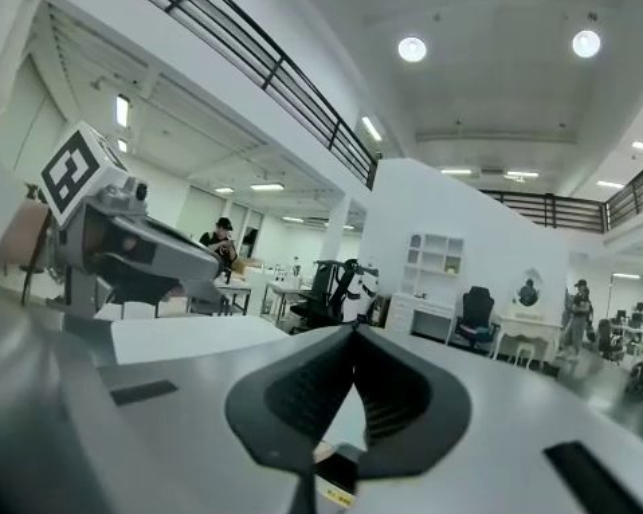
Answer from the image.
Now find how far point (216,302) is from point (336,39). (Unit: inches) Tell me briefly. As the crow flies, point (336,39) to point (216,302) is 185.3 inches.
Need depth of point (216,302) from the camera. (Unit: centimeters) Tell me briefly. The camera sees point (216,302) at a depth of 153.5 centimeters.
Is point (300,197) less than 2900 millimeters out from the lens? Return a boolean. False
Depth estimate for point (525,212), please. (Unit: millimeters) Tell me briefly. The range from the camera to point (525,212) is 3282 millimeters.
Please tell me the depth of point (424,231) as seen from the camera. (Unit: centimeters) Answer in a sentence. In this image, the depth of point (424,231) is roughly 334.2 centimeters.
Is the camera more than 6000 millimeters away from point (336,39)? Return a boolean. False
